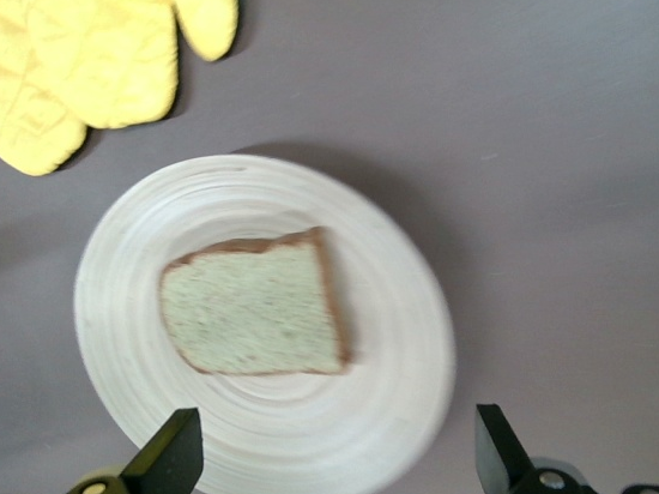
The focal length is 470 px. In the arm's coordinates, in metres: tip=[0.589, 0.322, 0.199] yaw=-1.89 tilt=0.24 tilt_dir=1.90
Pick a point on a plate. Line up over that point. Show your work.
Plate: pixel (397, 315)
Going straight down, the gripper lands at: (397, 269)
Error right in the image ≈ -0.001 m
Error up in the image ≈ -0.038 m
Image right, in the arm's axes = (cos(yaw), sin(yaw)) = (cos(-1.89), sin(-1.89)) = (-0.314, -0.949)
Image up, in the arm's axes = (-sin(yaw), cos(yaw)) = (0.949, -0.314)
Move = error right · image right + error up · image up = -0.001 · (-0.314, -0.949) + (-0.038) · (0.949, -0.314) = (-0.036, 0.013) m
Goal = tip + move = (0.589, 0.322) + (-0.036, 0.013) = (0.553, 0.335) m
Distance to move = √((-0.036)² + 0.013²) = 0.038 m
Lined up already (within 0.02 m)? 0.038 ≥ 0.02, so no
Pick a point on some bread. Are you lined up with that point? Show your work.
Bread: pixel (253, 315)
Going straight down, the gripper lands at: (397, 269)
Error right in the image ≈ -0.111 m
Error up in the image ≈ -0.043 m
Image right, in the arm's axes = (cos(yaw), sin(yaw)) = (cos(-1.89), sin(-1.89)) = (-0.314, -0.949)
Image up, in the arm's axes = (-sin(yaw), cos(yaw)) = (0.949, -0.314)
Move = error right · image right + error up · image up = -0.111 · (-0.314, -0.949) + (-0.043) · (0.949, -0.314) = (-0.006, 0.119) m
Goal = tip + move = (0.589, 0.322) + (-0.006, 0.119) = (0.583, 0.441) m
Distance to move = √((-0.006)² + 0.119²) = 0.119 m
Lined up (within 0.02 m)? 0.119 ≥ 0.02, so no
